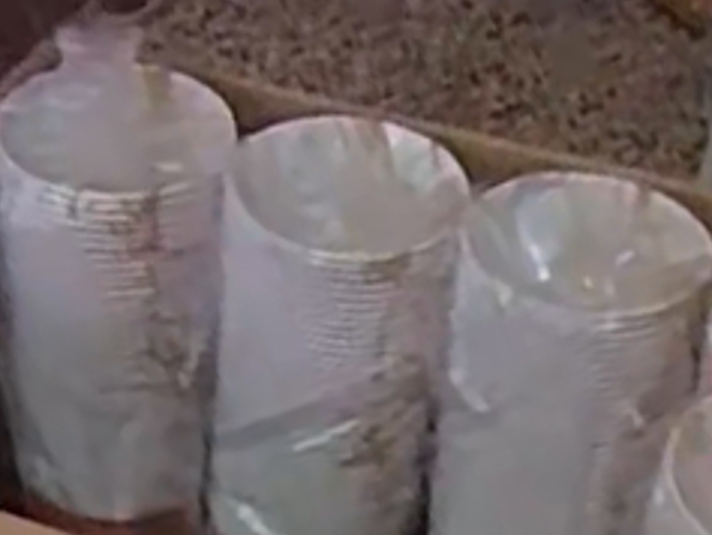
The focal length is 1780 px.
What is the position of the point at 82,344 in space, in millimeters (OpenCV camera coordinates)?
(-197, 55, 1278)

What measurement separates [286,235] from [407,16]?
1259mm

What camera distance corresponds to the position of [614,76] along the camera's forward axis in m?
2.24

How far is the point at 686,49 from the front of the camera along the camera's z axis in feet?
7.15

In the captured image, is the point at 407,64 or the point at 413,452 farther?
the point at 407,64

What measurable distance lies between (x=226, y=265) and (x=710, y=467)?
0.36 m

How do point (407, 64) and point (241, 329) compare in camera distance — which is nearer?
point (241, 329)

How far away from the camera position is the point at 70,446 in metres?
1.37

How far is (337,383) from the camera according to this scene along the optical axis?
123.0 centimetres

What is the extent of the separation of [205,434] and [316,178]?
223 millimetres

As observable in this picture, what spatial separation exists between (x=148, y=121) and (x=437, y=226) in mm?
216

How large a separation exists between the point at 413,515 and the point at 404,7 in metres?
1.21

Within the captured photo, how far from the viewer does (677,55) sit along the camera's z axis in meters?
2.19

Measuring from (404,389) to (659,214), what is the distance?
8.25 inches

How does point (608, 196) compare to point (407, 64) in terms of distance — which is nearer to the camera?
point (608, 196)

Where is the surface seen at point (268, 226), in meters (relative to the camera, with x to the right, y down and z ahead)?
(-0.057, -0.026, 1.166)

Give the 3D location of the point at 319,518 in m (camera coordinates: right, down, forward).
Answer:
(-0.027, 0.187, 1.317)

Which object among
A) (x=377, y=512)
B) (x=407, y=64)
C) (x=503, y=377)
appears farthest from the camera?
(x=407, y=64)

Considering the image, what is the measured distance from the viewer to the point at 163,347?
1267 millimetres

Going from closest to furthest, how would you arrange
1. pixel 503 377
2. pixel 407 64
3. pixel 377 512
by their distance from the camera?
pixel 503 377, pixel 377 512, pixel 407 64

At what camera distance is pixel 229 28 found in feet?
7.65

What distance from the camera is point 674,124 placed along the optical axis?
7.077 feet

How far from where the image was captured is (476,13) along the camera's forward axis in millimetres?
2381
